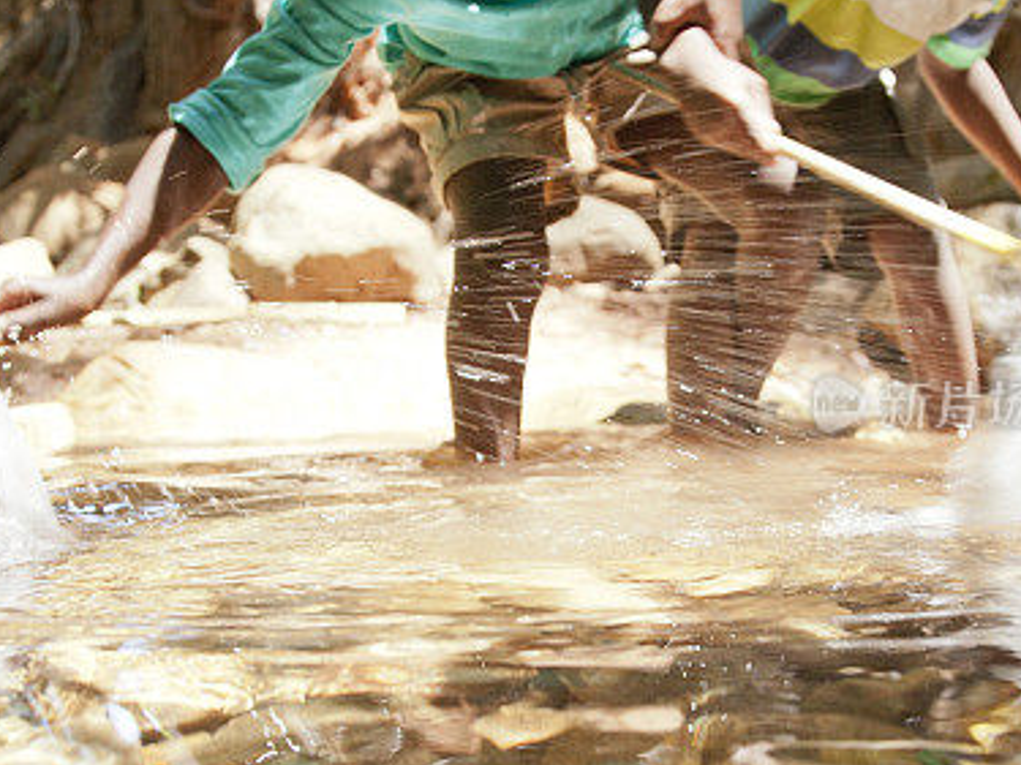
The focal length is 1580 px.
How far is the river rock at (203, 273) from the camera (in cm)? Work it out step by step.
Edges: (145, 304), (247, 304)
Actual span ≈ 31.0 cm
Span in pixels = 247 - 145 = 102 px
Distance from the camera = focal length * actual span / span in pixels = 1580 * 31.0 / 102 = 480.2 cm
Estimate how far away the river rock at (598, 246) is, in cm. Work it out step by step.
Edges: (548, 253), (663, 253)
Actual span ≈ 30.3 cm
Span in pixels = 663 - 548 = 115 px
Distance from the camera = focal length * actual span / span in pixels = 1580 * 30.3 / 115 = 416.3 cm
